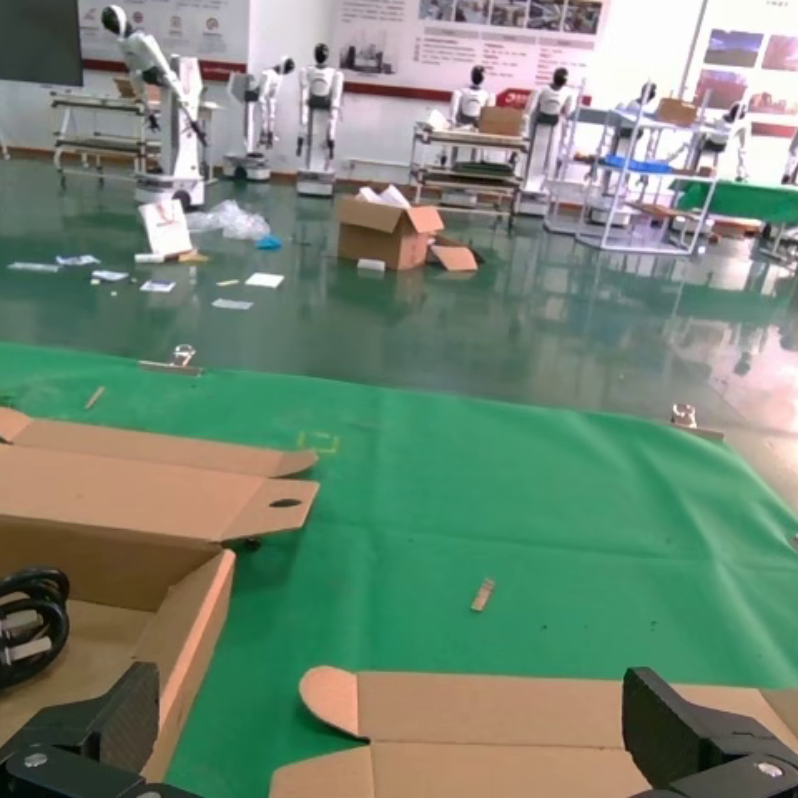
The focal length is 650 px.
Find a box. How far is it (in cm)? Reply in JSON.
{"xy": [388, 233], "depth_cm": 410.7}
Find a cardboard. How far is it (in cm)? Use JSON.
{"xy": [499, 120], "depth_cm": 546.0}
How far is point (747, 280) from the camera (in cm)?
471.6
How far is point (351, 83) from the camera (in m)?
5.618
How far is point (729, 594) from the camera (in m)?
0.472
